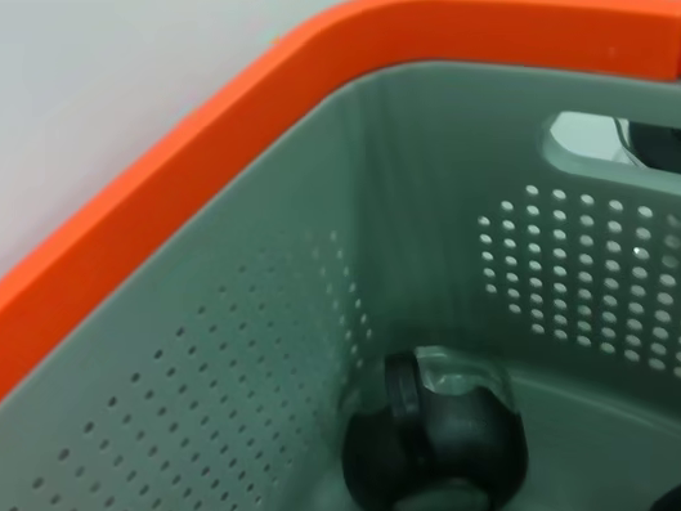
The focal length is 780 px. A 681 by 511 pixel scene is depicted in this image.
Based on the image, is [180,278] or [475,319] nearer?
[180,278]

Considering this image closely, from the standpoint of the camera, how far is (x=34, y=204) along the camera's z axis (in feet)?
0.767

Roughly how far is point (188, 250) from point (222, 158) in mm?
30

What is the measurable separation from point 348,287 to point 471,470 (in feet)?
0.285

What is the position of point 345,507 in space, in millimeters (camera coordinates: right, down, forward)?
(2, 111, 341)

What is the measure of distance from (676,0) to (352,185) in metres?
0.123

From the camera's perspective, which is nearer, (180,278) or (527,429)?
(180,278)

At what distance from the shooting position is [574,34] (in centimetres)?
23.8

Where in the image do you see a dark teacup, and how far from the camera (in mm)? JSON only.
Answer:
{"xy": [433, 444], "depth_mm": 301}

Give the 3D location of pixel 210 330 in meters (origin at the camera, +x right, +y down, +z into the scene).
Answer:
(-0.044, 0.025, 0.263)

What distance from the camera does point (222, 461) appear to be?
29.3 centimetres

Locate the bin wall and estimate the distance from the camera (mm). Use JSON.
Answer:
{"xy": [209, 388], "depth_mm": 273}

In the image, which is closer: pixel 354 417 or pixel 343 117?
pixel 343 117

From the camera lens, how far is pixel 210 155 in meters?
0.238

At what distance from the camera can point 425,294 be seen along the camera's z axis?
34.5cm

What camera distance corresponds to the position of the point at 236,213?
0.834 feet

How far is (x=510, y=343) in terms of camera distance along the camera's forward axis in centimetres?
35.8

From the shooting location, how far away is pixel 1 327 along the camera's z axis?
203 millimetres

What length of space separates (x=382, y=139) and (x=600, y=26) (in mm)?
86
